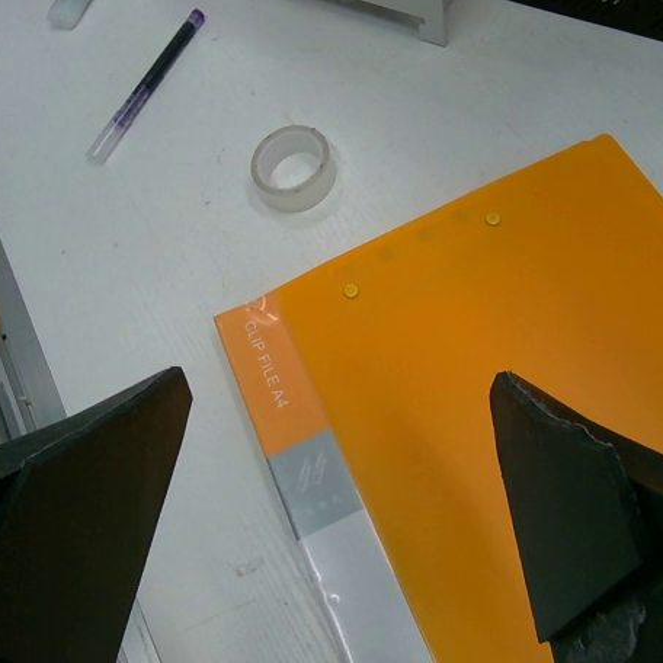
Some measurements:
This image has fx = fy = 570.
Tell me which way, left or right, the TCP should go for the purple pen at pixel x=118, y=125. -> left
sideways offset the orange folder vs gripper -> right 108 mm
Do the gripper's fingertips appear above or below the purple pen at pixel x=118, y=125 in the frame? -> below
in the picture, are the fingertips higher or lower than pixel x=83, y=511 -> higher
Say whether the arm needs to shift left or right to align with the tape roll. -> left
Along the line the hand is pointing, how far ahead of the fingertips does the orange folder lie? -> 124 mm
